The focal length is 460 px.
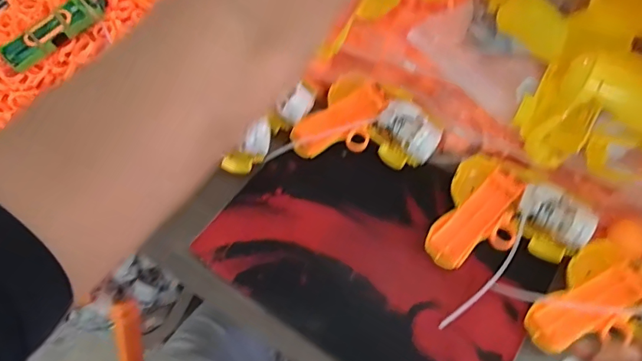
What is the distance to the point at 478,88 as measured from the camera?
47.6 cm

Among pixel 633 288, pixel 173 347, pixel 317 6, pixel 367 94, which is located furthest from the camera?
pixel 173 347

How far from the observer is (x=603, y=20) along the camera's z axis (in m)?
0.423

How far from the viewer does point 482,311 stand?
44.2 cm

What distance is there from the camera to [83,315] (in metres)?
0.614

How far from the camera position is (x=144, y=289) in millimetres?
645

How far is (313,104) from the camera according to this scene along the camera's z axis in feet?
1.731

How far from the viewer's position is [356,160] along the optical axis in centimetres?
51.5

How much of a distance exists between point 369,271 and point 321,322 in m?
0.071

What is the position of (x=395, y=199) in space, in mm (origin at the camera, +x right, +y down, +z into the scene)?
(82, 21, 501)

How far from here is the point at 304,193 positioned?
50.5cm

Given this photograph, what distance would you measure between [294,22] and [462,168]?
1.060ft

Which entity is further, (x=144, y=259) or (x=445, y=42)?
(x=144, y=259)

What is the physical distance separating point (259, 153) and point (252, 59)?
12.51 inches

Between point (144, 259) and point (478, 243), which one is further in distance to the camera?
point (144, 259)

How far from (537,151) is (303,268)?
0.847ft

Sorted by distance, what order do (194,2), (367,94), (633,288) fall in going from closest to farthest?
(194,2) → (633,288) → (367,94)

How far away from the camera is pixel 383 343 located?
43.2 cm

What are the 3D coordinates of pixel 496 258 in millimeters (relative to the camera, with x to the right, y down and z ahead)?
(173, 77, 451)

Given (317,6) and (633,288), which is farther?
(633,288)

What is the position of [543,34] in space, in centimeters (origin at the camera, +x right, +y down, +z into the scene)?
(21.8, -14.3, 44.9)

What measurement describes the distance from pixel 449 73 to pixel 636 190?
0.717ft

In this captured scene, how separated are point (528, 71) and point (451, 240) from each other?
187mm
